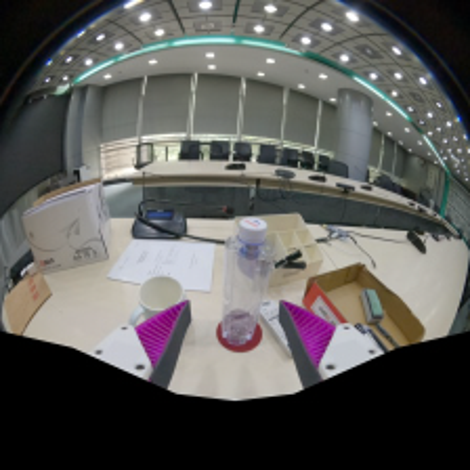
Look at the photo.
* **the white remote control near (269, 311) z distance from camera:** 348 millimetres
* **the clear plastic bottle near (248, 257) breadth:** 52 millimetres
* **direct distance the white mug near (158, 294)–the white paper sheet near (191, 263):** 186 millimetres
